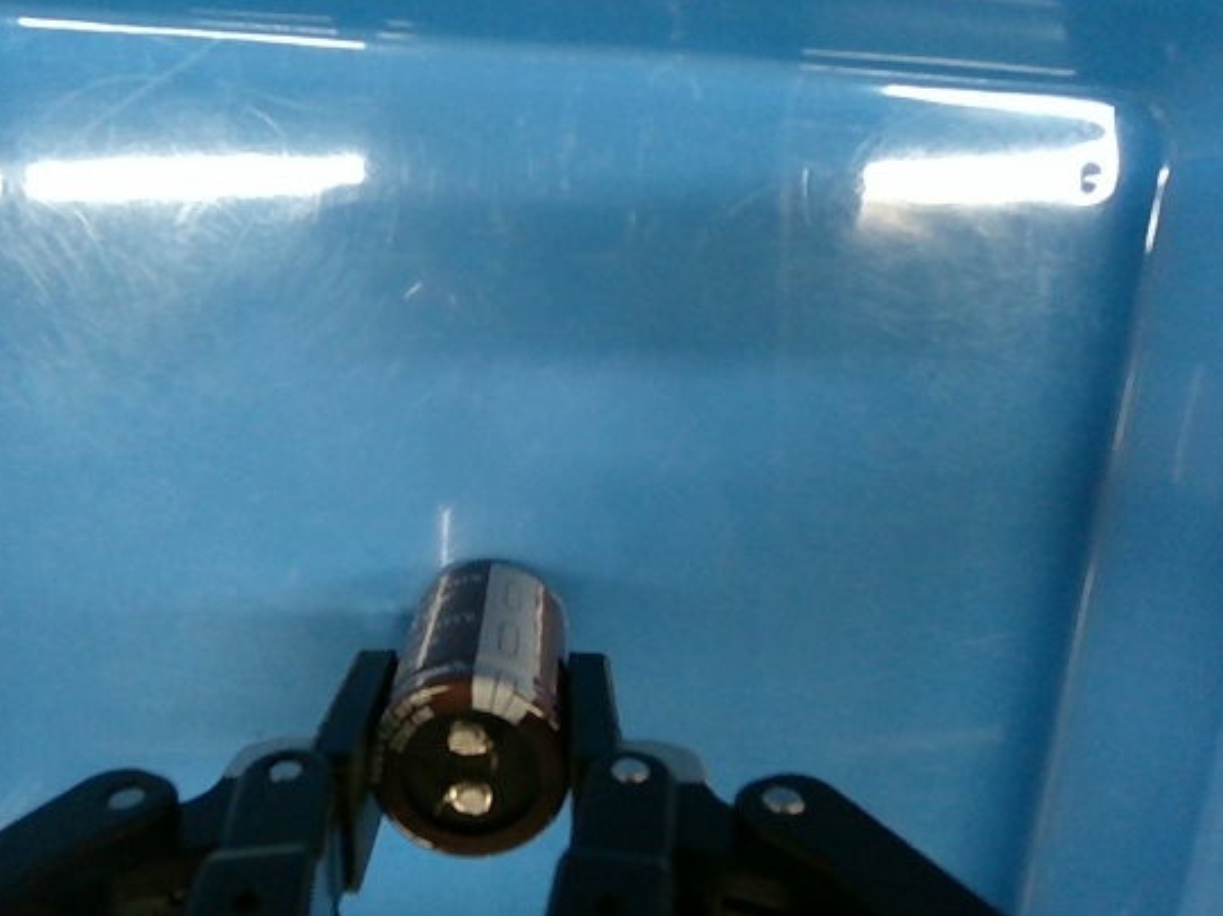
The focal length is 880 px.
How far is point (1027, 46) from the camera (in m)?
0.148
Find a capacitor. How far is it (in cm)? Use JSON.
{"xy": [475, 706], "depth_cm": 13.0}
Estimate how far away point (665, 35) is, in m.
0.150
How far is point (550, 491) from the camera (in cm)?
17.1
